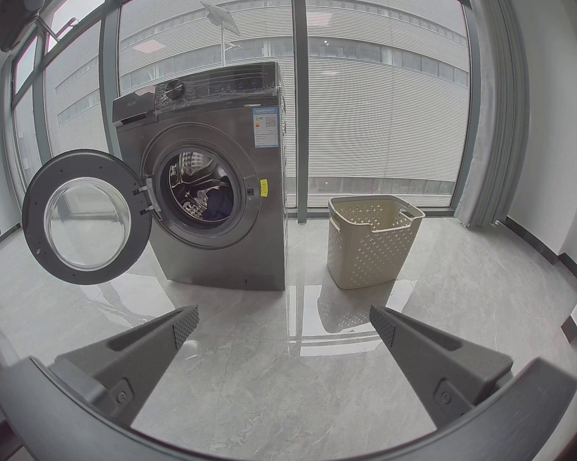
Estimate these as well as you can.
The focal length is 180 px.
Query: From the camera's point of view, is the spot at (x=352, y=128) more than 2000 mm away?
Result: no
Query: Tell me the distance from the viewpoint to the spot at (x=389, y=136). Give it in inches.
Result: 44.6
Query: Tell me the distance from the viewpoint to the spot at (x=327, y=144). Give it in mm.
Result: 1167
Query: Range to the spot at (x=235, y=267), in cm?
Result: 73.5
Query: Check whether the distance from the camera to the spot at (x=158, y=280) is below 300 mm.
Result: no
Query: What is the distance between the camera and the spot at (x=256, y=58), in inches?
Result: 34.5
